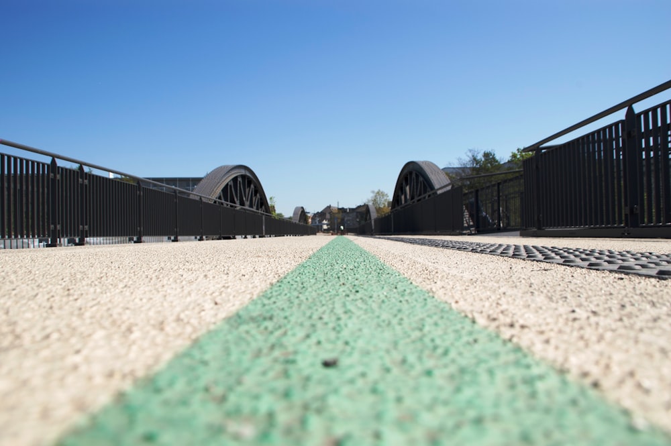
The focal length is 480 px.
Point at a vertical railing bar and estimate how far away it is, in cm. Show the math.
Location: (657, 163)
Opposite edges: (657, 107), (658, 224)
Span in the image = sqrt((658 - 657)**2 + (224 - 107)**2) = 117 px
Actual span ~ 105.6 cm
Distance = focal length * actual span / span in the image = 480 * 105.6 / 117 = 433.2 cm
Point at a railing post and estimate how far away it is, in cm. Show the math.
Location: (631, 168)
Opposite edges: (630, 105), (633, 226)
Span in the image = sqrt((633 - 630)**2 + (226 - 105)**2) = 121 px
Actual span ~ 114.4 cm
Distance = focal length * actual span / span in the image = 480 * 114.4 / 121 = 453.8 cm
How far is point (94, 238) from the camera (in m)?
5.25
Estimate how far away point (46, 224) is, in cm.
468.3
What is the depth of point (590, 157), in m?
5.02
